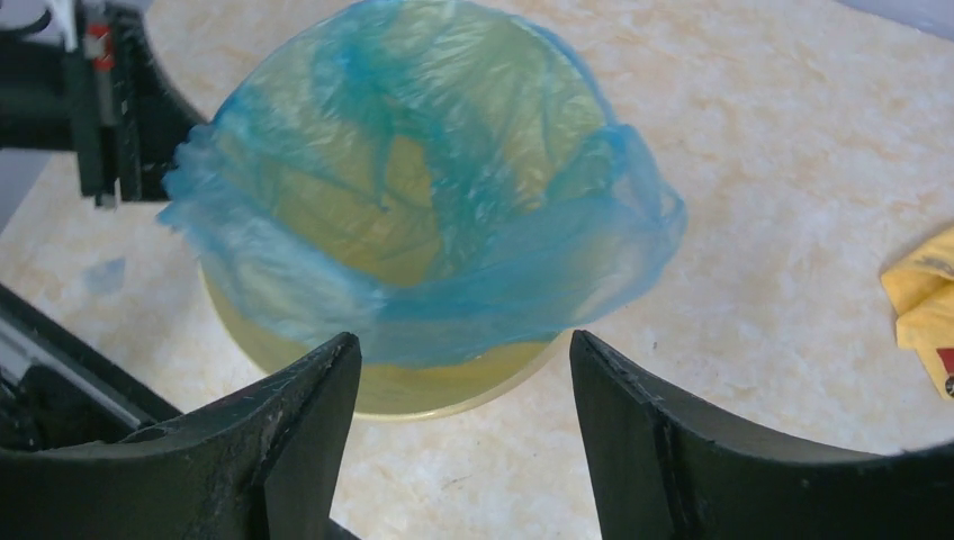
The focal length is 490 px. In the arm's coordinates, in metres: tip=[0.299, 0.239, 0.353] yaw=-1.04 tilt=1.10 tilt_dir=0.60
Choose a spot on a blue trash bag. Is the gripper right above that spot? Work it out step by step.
Blue trash bag: at (425, 205)
Where the gripper would land: (493, 360)
Gap right in the image ≈ -0.053 m
Gap up in the image ≈ 0.110 m
Image right, in the arm's axes = (cos(yaw), sin(yaw)) = (cos(-1.04), sin(-1.04)) = (0.506, -0.862)
Image up, in the arm's axes = (-sin(yaw), cos(yaw)) = (0.862, 0.506)
Move = gap right × image right + gap up × image up = -0.053 × (0.506, -0.862) + 0.110 × (0.862, 0.506) = (0.068, 0.101) m
New position = tip + move = (0.299, 0.239) + (0.068, 0.101) = (0.367, 0.340) m
Length of the move = √(0.068² + 0.101²) = 0.122 m
Lined up (within 0.02 m)? 0.122 ≥ 0.02, so no
